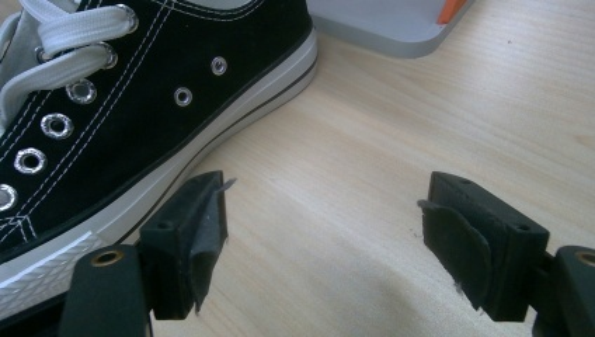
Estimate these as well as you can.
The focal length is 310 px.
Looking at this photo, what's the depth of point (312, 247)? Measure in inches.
It's 5.7 in away.
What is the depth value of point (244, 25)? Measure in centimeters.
Roughly 14.9 cm.
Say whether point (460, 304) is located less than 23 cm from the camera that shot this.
yes
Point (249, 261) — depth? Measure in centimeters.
Its depth is about 14.4 cm.
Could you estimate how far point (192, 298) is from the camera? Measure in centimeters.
About 7.1 cm.
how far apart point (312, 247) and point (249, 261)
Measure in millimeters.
Approximately 31 mm.
